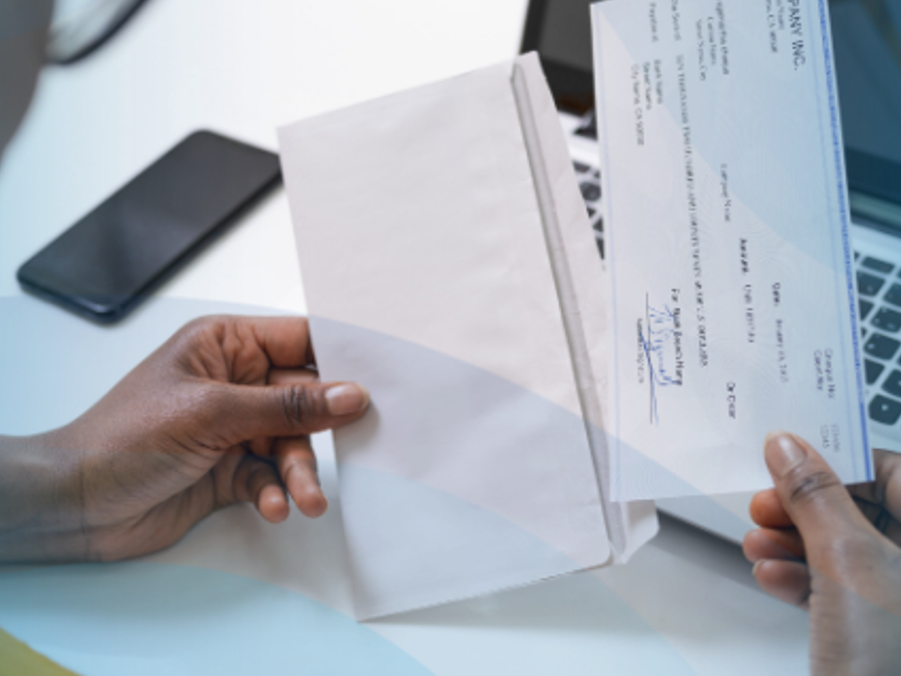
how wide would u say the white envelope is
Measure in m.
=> Somewhere near 0.121 meters.
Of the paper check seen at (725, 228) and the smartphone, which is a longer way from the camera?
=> The smartphone sits farther back.
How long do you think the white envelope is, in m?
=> Roughly 0.213 meters at its longest.
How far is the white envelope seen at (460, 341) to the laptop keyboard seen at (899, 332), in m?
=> I get 0.208 meters.
